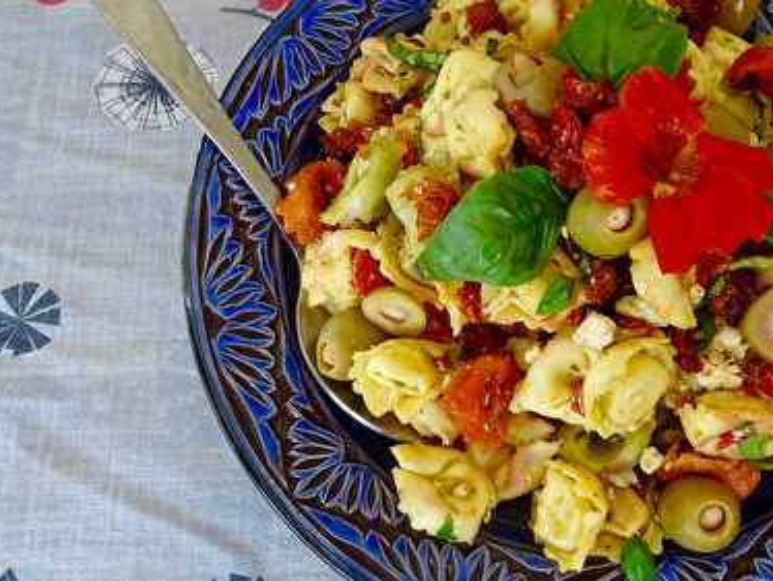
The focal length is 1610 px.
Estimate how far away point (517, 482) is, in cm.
46.1
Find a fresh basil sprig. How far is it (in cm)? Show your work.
Location: (499, 230)
Opposite edges: (424, 278), (563, 193)
Size in pixels = √((563 − 424)² + (278 − 193)²) = 163 px
True size ≈ 4.1 cm
Depth = focal length × true size ÷ size in pixels = 1610 × 4.1 ÷ 163 = 40.5 cm
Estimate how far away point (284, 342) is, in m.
0.479
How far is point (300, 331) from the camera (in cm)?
47.9
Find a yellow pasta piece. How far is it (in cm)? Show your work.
Location: (569, 513)
Opposite edges: (567, 571), (569, 464)
Size in pixels = √((569 − 567)² + (571 − 464)²) = 107 px
True size ≈ 3.0 cm
Depth = focal length × true size ÷ size in pixels = 1610 × 3.0 ÷ 107 = 45.1 cm
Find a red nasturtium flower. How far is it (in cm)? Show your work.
Location: (678, 172)
Opposite edges: (610, 110), (761, 238)
Size in pixels = √((761 − 610)² + (238 − 110)²) = 198 px
True size ≈ 5.0 cm
Depth = focal length × true size ÷ size in pixels = 1610 × 5.0 ÷ 198 = 40.7 cm
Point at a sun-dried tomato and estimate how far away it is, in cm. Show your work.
Location: (714, 470)
Opposite edges: (664, 462), (759, 480)
Size in pixels = √((759 − 664)² + (480 − 462)²) = 97 px
True size ≈ 2.7 cm
Depth = focal length × true size ÷ size in pixels = 1610 × 2.7 ÷ 97 = 44.8 cm
